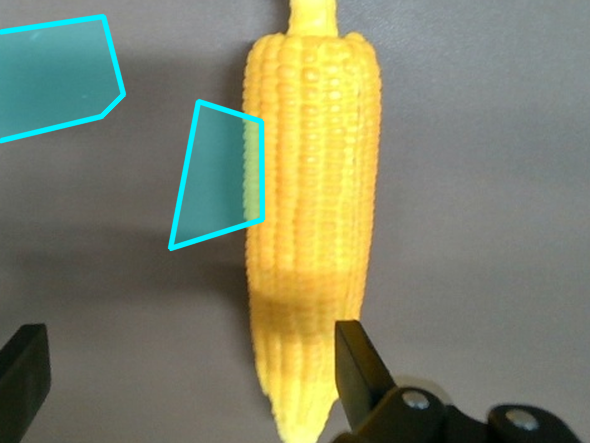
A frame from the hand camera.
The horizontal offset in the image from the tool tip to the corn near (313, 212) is 40 millimetres right.
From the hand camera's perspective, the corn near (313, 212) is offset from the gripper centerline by 39 millimetres up.
